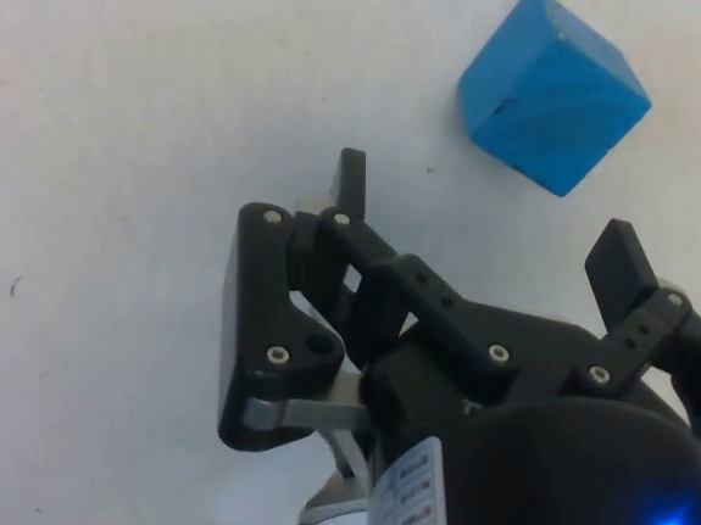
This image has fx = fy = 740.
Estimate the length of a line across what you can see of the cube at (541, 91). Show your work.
Physical size: about 6.7 cm
Endpoints: (484, 47), (611, 146)
Size in the image = sqrt((611 - 484)^2 + (146 - 47)^2) = 161 px
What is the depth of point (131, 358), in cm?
42.7
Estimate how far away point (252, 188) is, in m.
0.351
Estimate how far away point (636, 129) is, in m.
0.334
